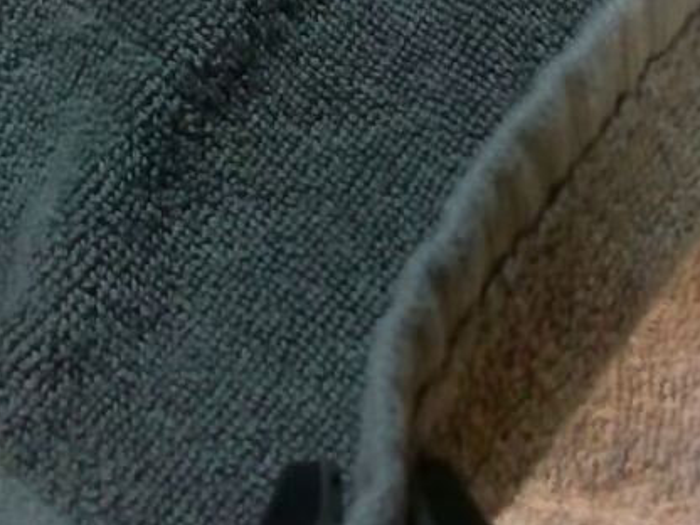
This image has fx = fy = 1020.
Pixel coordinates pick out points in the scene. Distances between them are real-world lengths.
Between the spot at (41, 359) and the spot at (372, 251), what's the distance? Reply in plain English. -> From the spot at (41, 359) to the spot at (372, 251) it is 5.1 cm.
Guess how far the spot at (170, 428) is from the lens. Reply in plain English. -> In camera coordinates, the spot at (170, 428) has a depth of 15.1 cm.
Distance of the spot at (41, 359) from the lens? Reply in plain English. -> The spot at (41, 359) sits 15.1 cm from the camera.
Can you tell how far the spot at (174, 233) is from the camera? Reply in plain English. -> In this image, the depth of the spot at (174, 233) is roughly 15.0 cm.
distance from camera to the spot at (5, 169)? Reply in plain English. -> In this image, the depth of the spot at (5, 169) is roughly 15.4 cm.
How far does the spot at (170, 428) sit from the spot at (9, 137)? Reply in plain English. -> The distance from the spot at (9, 137) to the spot at (170, 428) is 5.0 cm.
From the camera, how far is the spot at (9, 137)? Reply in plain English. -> The camera is separated from the spot at (9, 137) by 15.3 cm.
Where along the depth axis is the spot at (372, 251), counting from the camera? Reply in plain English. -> The depth of the spot at (372, 251) is 14.8 cm.
